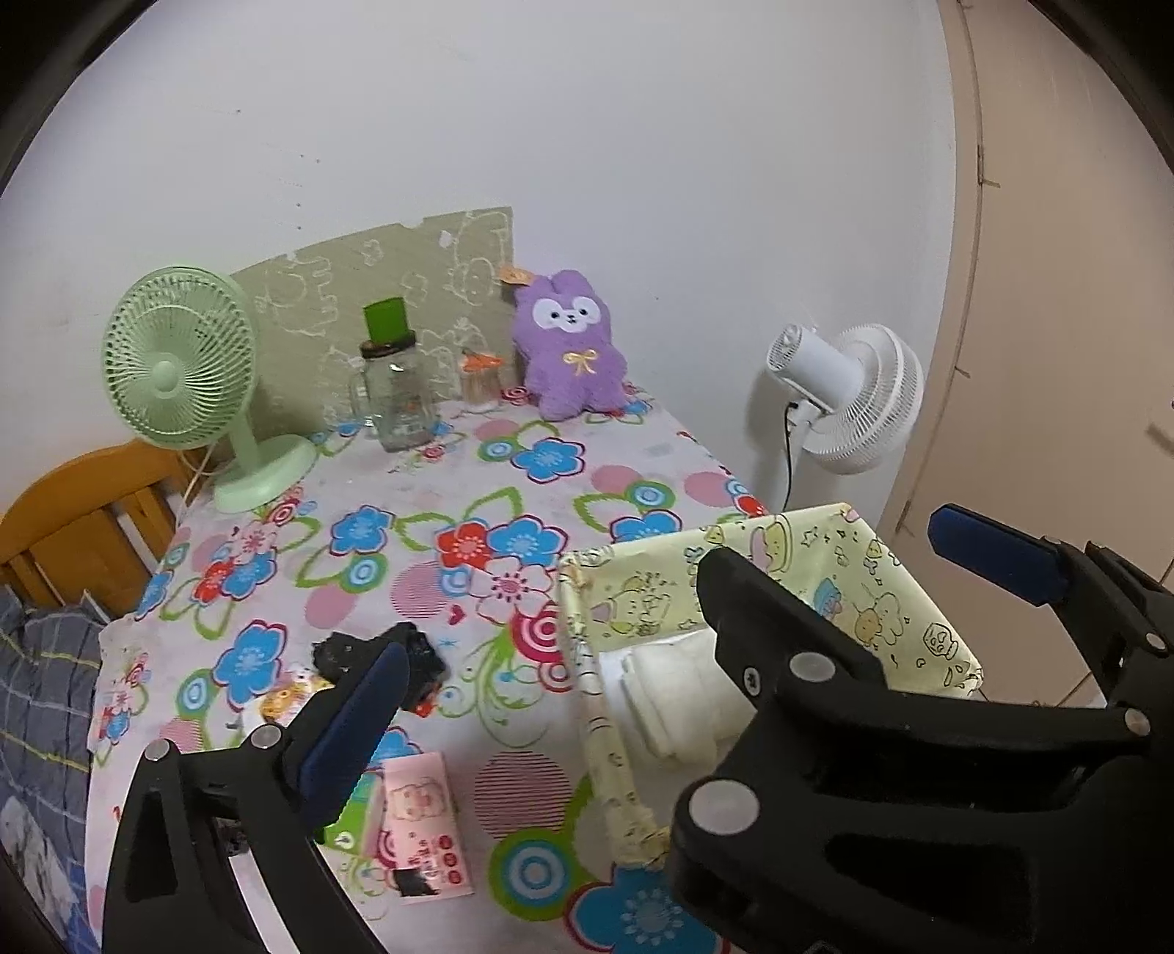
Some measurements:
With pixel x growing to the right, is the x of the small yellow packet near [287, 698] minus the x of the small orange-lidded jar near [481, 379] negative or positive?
Negative.
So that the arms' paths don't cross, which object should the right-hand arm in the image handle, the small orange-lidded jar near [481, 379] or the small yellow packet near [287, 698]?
The small orange-lidded jar.
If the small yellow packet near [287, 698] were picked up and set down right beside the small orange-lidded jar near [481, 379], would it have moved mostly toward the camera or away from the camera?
Away from the camera.
